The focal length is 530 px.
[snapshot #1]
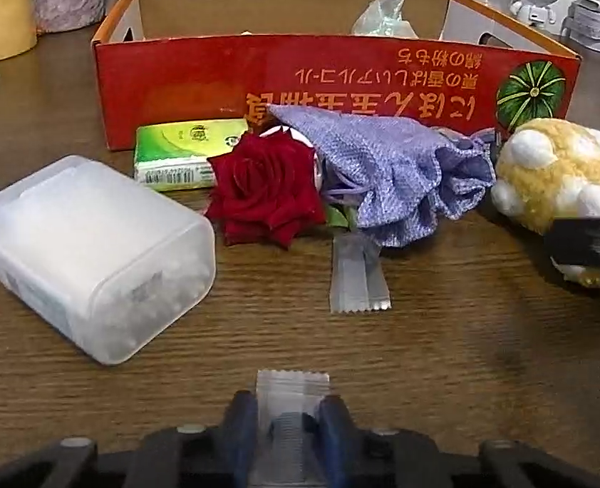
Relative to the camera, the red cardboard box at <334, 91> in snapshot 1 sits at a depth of 13 inches.
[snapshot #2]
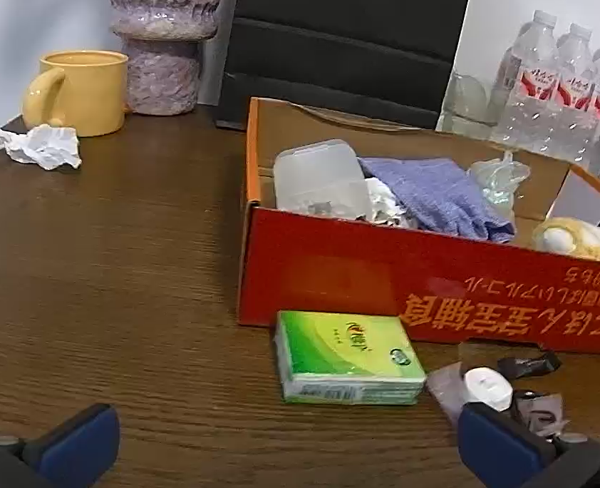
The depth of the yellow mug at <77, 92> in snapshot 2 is 19 inches.
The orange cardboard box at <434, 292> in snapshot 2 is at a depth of 11 inches.
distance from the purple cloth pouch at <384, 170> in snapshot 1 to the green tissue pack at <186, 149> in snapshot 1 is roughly 4 inches
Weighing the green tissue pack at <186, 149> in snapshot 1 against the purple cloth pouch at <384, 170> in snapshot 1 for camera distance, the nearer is the purple cloth pouch.
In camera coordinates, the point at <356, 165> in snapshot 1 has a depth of 10 inches.
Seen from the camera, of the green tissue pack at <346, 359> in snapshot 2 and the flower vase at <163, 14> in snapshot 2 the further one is the flower vase.
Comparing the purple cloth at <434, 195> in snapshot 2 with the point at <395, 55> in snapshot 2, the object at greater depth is the point at <395, 55> in snapshot 2.
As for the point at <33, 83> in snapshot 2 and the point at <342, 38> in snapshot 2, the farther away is the point at <342, 38> in snapshot 2.
